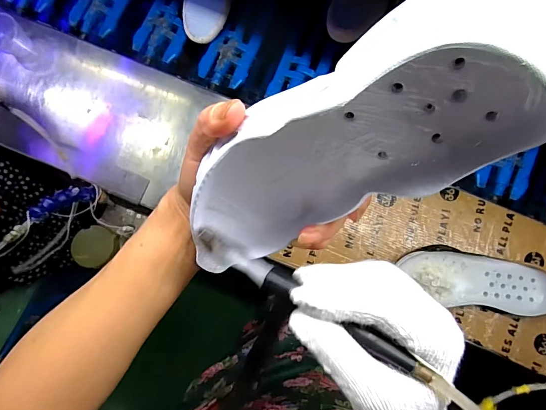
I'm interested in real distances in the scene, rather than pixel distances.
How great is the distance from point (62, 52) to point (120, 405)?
123.1 centimetres

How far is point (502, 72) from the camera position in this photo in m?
0.129

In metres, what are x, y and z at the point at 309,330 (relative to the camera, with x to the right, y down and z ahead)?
(0.022, 0.071, 0.200)

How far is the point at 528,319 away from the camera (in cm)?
53.8

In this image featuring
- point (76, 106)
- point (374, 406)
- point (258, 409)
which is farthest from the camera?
point (76, 106)

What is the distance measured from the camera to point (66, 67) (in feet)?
2.327

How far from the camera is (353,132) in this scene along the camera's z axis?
17.7 centimetres

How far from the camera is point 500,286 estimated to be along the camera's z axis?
535mm

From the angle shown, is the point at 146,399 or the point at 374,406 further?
the point at 146,399

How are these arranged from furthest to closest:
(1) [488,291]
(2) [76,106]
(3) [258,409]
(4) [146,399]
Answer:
(4) [146,399], (2) [76,106], (1) [488,291], (3) [258,409]

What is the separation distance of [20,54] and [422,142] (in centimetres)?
78.7

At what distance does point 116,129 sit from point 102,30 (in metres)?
0.214

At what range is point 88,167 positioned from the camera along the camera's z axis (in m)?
0.675

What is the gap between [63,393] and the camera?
10.20 inches

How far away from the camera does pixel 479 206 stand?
57.3 centimetres

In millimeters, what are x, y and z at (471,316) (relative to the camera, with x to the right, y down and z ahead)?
(328, 183, 556)

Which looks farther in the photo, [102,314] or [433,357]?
[102,314]

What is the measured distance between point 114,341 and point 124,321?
1.6 cm

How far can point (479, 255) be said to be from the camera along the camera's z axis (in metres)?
0.547

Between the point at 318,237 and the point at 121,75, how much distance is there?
0.593m

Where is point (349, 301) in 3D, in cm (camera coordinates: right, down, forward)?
(4.4, 5.5, 19.7)

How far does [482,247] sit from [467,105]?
511 millimetres

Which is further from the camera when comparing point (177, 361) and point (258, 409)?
point (177, 361)
